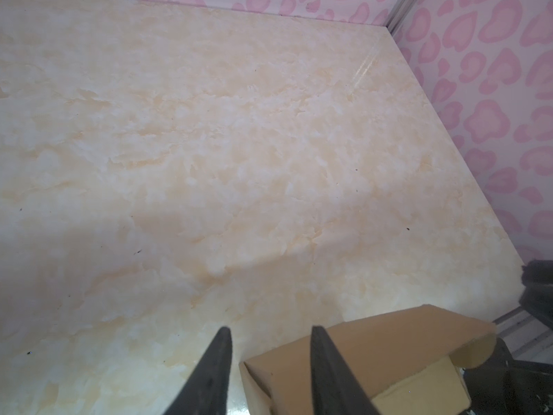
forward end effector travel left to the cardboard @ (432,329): 2.0 in
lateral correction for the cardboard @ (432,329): right
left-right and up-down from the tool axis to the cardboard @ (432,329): right by 4.6 in and down by 2.4 in
